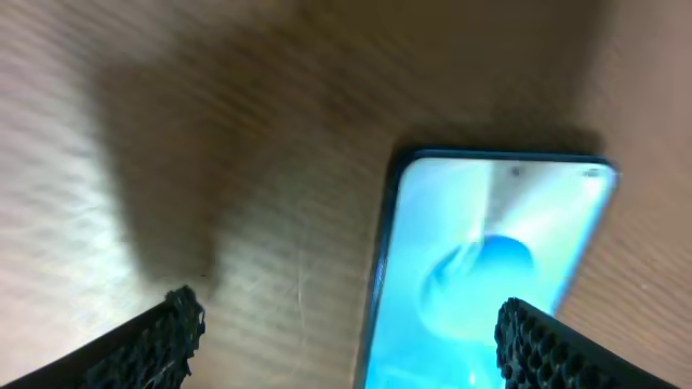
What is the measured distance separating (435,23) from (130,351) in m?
0.100

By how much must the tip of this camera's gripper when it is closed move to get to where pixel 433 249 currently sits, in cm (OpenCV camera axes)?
(2.7, -1.7, 1.2)

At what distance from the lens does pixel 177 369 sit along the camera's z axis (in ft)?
0.294

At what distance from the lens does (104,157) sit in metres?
0.083

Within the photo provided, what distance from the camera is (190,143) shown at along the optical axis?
8.6 centimetres

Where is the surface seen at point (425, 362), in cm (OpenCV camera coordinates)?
(2.9, 6.3, 13.1)

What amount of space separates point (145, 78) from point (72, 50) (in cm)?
1.4

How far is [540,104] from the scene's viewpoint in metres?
0.103

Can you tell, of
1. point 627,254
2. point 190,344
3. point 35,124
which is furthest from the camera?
point 627,254

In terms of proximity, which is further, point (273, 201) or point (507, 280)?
point (507, 280)

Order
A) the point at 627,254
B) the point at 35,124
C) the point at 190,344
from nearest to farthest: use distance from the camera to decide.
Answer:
the point at 35,124 < the point at 190,344 < the point at 627,254

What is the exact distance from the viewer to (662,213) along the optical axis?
13.6 cm

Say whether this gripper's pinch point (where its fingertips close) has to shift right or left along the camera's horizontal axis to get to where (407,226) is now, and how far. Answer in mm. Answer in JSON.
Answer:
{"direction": "right", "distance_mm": 18}

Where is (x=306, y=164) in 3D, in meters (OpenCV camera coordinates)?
(-0.011, -0.008, 0.095)

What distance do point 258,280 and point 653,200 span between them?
0.147 meters

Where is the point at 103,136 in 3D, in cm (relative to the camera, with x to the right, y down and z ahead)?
(-5.7, -1.4, 8.1)

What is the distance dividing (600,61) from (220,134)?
0.109 metres

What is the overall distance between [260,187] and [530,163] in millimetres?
76

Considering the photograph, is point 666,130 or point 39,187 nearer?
point 39,187

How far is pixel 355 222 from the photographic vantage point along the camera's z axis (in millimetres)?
106

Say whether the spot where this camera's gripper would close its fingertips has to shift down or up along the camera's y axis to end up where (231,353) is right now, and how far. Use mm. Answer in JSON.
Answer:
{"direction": "down", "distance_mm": 20}

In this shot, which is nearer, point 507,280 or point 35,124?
point 35,124

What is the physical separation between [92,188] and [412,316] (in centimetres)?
10.1

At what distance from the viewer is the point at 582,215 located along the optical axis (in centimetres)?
11.3

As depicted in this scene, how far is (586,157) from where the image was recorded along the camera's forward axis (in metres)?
0.115

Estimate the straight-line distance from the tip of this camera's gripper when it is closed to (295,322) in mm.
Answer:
31

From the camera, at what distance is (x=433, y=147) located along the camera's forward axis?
101mm
